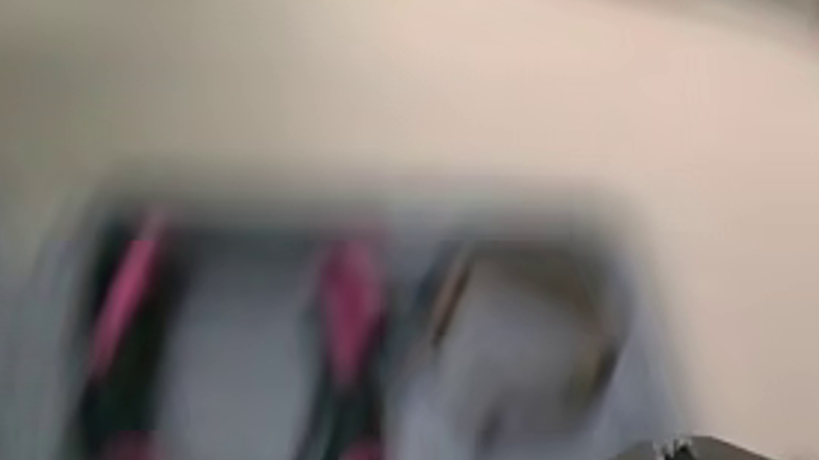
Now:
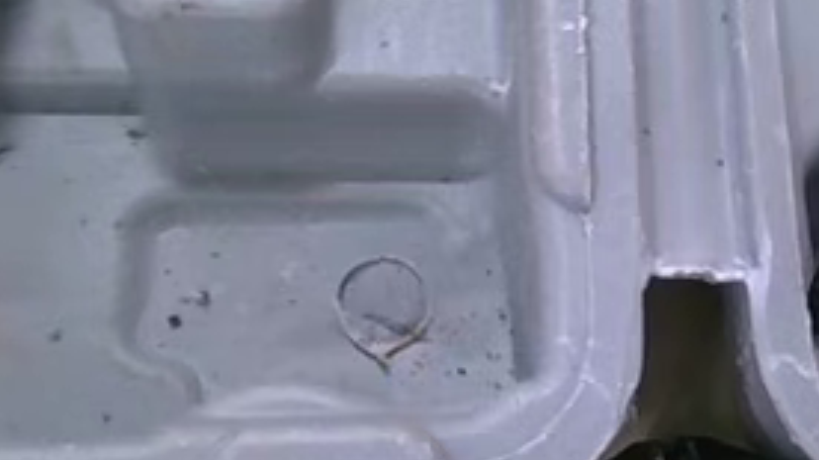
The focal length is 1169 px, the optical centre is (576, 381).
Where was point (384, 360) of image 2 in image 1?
out of view
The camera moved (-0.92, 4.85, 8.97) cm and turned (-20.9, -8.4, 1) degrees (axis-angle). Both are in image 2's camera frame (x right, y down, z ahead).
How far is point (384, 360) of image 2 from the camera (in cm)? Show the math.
Match in image 1: out of view, so can't triangulate
Depth ≈ 9.9 cm
